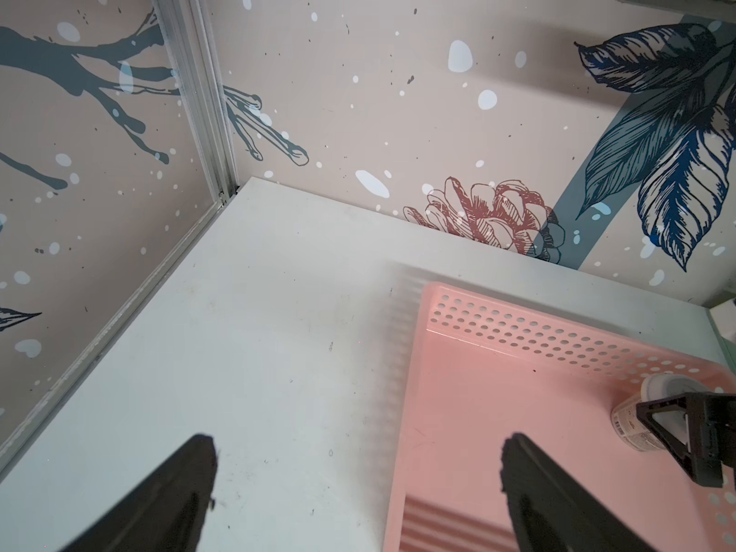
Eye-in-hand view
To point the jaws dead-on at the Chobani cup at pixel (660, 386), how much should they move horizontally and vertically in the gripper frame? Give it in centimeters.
right 30.6; down 15.3
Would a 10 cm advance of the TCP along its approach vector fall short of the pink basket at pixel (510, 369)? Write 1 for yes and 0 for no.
1
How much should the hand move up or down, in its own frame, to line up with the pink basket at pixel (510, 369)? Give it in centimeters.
down 19.5
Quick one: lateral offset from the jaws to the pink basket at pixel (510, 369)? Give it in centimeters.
right 19.1
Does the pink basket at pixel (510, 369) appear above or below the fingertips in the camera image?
above
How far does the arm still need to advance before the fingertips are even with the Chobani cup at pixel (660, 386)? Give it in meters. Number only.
0.168
